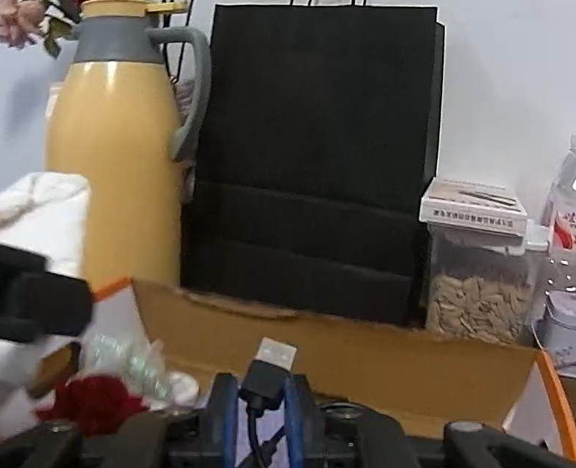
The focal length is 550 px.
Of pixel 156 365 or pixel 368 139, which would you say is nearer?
pixel 156 365

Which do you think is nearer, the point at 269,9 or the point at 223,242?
the point at 269,9

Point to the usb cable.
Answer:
(270, 375)

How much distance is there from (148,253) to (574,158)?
0.463 metres

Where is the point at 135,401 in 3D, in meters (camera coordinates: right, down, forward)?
(-0.073, 0.081, 0.251)

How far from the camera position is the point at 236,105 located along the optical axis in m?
0.593

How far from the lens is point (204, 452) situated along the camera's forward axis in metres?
0.088

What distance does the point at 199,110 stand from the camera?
1.621ft

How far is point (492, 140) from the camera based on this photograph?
23.63 inches

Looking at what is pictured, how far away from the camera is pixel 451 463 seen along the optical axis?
85 millimetres

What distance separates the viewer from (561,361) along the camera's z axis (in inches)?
18.58

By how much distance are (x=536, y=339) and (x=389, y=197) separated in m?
0.215

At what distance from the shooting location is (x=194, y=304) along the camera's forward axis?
1.403 ft

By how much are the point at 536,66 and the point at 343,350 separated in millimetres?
406

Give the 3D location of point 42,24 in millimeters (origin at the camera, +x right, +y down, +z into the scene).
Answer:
(-287, -252, 573)

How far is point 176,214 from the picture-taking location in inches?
21.18

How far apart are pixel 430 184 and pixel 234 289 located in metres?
0.245

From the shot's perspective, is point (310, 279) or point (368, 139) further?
point (310, 279)
